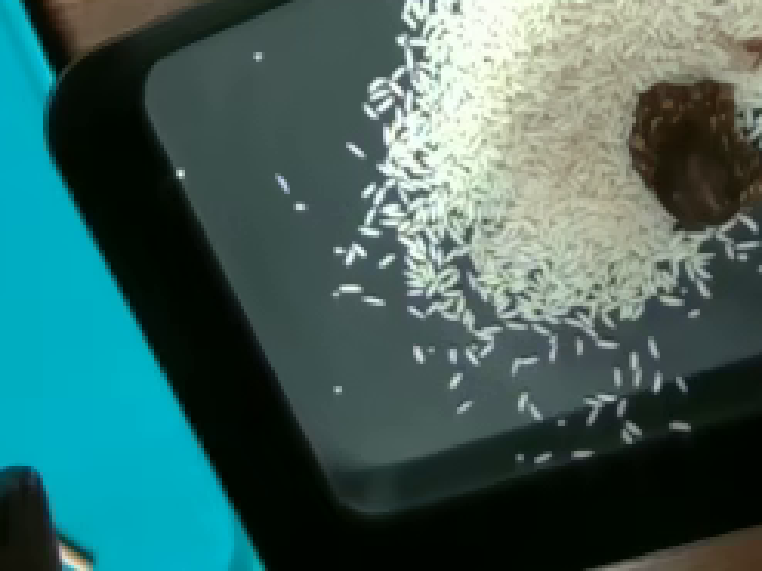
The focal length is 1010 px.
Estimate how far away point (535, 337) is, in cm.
30.9
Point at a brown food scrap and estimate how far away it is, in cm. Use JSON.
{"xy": [695, 158], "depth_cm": 28.2}
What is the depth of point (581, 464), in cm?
31.8
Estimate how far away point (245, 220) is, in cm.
31.1
